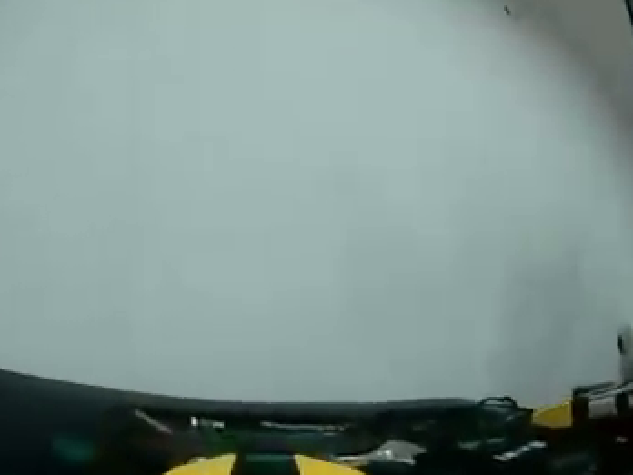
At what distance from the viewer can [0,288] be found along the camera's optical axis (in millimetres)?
465

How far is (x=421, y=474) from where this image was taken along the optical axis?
228mm

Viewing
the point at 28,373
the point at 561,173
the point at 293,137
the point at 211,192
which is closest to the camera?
the point at 28,373

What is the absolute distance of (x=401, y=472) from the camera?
0.23 meters

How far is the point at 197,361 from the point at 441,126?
80.0cm

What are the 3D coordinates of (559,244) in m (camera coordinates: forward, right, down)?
(1.133, 0.834, -0.001)

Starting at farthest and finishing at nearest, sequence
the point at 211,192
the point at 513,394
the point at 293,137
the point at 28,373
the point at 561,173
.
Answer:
the point at 561,173 → the point at 513,394 → the point at 293,137 → the point at 211,192 → the point at 28,373

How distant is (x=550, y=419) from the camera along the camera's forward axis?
1.068ft

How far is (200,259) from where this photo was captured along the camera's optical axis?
0.63 meters

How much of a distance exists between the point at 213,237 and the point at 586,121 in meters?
1.78

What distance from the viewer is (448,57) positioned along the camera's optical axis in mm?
1020

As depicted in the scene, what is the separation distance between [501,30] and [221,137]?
1225 mm

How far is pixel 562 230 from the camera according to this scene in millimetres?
1158

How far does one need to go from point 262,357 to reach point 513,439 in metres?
0.44

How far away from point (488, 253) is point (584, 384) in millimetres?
831

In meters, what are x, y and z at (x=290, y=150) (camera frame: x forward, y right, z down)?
(0.740, -0.049, -0.171)

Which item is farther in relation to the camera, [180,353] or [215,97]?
[215,97]

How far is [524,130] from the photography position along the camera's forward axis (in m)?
1.14

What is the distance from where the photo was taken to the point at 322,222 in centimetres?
74.4

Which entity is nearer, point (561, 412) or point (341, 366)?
point (561, 412)

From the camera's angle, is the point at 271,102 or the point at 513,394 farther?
the point at 513,394

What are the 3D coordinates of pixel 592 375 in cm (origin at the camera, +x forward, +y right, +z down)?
(120.3, 114.8, 51.0)

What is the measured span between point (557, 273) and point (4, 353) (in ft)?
4.82
